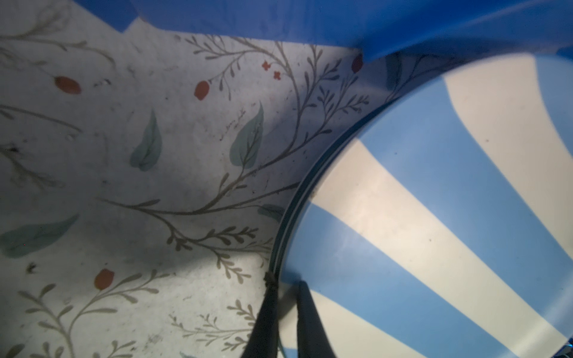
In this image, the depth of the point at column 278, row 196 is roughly 11.7 cm.
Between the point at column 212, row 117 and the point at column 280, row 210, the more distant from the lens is the point at column 280, row 210.
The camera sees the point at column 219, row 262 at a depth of 11.6 cm.
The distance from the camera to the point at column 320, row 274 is 9.2 cm.
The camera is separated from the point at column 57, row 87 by 7.9 cm.
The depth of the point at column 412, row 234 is 9.8 cm.
